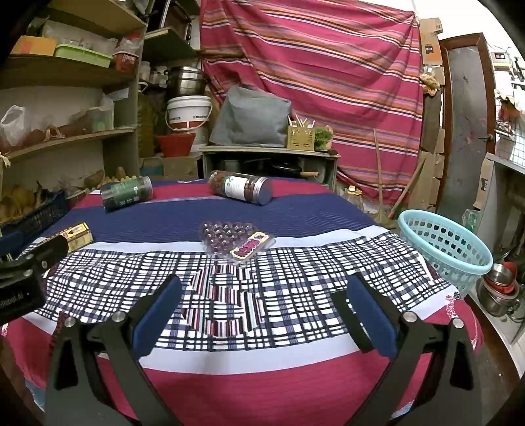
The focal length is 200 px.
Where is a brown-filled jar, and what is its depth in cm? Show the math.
Location: (250, 188)
Edges: (238, 199), (242, 173)
Size in the image = √((242 - 238)² + (199 - 173)²) = 26 px
True size ≈ 5.6 cm
Distance from the camera = focal length · true size / size in the image = 200 · 5.6 / 26 = 43.1 cm
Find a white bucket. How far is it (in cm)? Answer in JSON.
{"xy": [188, 113], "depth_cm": 107.1}
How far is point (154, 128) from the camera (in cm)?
106.6
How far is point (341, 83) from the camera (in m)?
1.190
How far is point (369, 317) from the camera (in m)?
0.073
